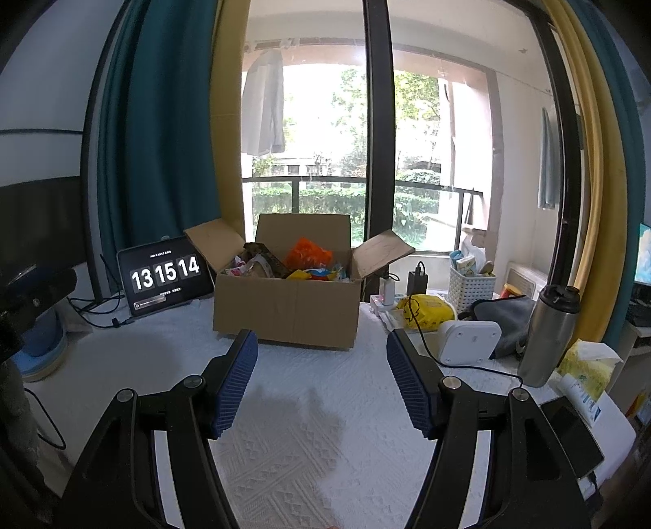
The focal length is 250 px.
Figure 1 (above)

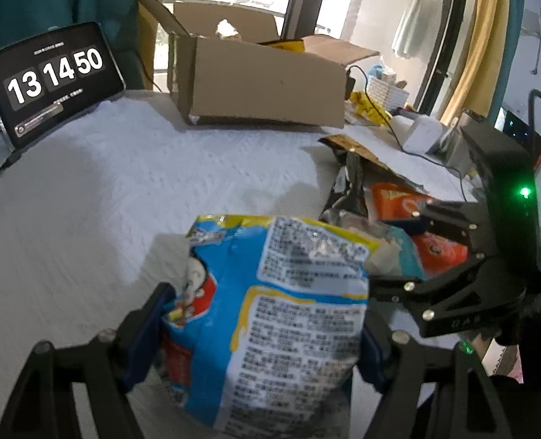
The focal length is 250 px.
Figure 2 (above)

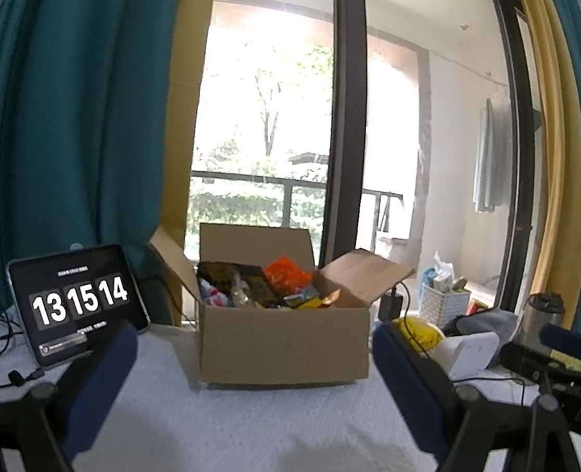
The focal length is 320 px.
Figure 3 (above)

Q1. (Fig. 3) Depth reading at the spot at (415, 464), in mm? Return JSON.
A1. {"estimate_mm": 293}

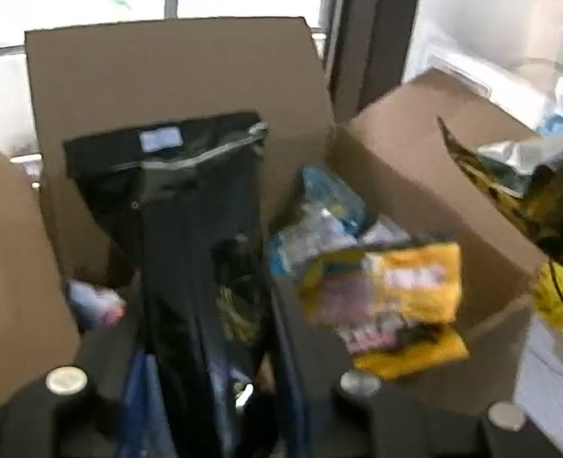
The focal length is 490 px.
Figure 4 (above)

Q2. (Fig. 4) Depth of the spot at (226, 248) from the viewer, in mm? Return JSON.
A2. {"estimate_mm": 103}

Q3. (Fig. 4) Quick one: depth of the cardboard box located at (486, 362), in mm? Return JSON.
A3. {"estimate_mm": 267}

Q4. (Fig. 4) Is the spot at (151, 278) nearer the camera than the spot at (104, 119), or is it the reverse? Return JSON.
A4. {"estimate": "spot at (151, 278)"}

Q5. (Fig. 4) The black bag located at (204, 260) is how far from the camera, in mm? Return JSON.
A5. {"estimate_mm": 97}

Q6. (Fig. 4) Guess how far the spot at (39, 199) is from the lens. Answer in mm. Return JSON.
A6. {"estimate_mm": 313}

